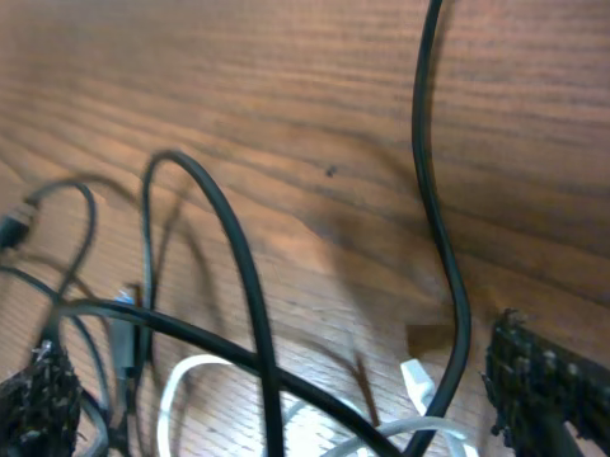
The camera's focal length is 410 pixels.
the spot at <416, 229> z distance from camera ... 167 mm.
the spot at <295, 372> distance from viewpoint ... 174 mm.
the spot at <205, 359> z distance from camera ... 189 mm.
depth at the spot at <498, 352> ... 92 mm.
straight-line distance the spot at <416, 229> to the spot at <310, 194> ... 48 mm.
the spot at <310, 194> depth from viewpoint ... 185 mm.
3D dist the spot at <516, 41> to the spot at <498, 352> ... 131 mm.
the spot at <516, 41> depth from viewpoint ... 166 mm.
